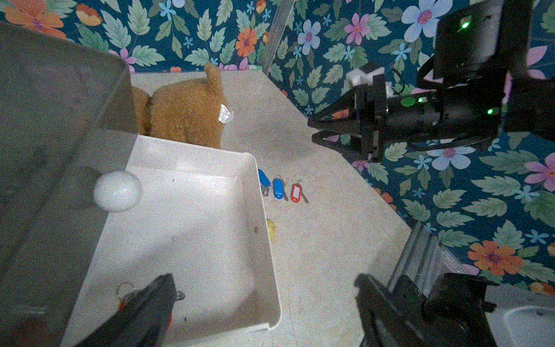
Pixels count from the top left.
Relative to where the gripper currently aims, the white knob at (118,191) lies 4.1 inches left and 0.7 inches up.
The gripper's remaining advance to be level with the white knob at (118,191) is 2.0 inches.
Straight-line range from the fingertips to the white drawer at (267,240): 5.3 inches.
